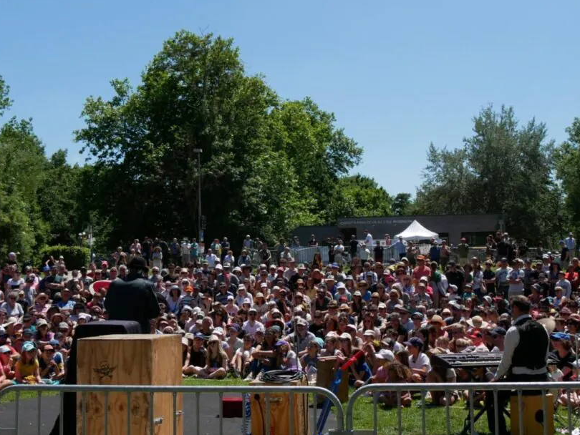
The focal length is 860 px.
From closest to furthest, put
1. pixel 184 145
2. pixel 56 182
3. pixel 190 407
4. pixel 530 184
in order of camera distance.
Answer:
pixel 190 407
pixel 184 145
pixel 530 184
pixel 56 182

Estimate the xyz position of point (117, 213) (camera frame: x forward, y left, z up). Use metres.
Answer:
(45.85, 9.18, 0.23)

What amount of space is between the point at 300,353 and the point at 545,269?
1054 cm

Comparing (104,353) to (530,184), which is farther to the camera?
(530,184)

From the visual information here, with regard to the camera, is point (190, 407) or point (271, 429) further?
point (190, 407)

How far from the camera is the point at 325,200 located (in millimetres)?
70081

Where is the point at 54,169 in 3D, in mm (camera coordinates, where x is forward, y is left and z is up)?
(76222, 20953, 4251)

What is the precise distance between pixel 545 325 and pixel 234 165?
35.8 meters

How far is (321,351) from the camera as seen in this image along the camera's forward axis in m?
12.8

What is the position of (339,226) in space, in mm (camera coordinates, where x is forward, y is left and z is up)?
(42800, -2483, -433)

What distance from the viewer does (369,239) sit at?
33457 mm

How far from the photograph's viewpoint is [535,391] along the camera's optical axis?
7770mm

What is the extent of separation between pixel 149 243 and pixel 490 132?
33.1m

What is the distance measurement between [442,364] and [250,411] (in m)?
3.44

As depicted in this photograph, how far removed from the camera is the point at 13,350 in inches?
547

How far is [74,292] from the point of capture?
20.5 m

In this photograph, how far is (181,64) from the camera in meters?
45.4

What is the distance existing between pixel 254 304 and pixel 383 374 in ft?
23.9

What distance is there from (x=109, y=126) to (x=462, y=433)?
40.1 metres

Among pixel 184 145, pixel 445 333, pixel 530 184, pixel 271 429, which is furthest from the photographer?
pixel 530 184

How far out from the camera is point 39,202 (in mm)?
69068

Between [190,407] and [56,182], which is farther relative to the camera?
[56,182]

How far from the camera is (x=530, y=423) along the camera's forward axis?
8.08 metres
